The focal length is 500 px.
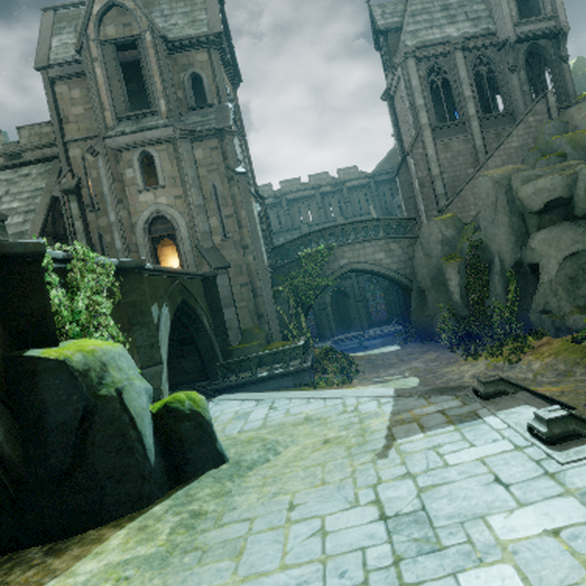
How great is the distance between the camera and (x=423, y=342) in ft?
93.8

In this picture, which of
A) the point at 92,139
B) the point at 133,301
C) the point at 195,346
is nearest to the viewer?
the point at 133,301

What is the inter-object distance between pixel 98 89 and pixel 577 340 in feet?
82.7

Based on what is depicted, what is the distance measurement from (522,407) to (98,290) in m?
9.91

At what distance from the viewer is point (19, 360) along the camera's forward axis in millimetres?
9216

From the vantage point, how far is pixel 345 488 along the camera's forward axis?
24.8 feet

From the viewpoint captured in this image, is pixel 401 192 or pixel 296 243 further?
pixel 401 192

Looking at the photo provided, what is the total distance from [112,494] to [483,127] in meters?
31.6

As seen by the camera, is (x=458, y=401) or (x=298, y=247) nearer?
(x=458, y=401)

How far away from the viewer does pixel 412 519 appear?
6061 mm

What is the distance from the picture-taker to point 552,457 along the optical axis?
6.55 metres

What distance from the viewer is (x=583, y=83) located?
43.5 meters

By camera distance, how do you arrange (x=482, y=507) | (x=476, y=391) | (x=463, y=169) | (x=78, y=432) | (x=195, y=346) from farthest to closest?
(x=463, y=169), (x=195, y=346), (x=476, y=391), (x=78, y=432), (x=482, y=507)

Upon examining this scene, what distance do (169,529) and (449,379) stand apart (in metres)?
13.0

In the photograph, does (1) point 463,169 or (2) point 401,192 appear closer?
(1) point 463,169

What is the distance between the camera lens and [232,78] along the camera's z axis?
3274 cm

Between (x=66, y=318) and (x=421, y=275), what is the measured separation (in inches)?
815

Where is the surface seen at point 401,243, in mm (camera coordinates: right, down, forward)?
(6599, -2993, 29225)

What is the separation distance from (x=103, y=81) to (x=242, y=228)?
33.1 feet

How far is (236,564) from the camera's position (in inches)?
247

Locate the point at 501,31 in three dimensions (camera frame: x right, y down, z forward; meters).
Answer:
(13.81, -17.36, 30.70)

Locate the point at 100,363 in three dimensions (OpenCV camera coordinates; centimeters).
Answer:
(-335, 123, 958)

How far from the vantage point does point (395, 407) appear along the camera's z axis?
1129cm
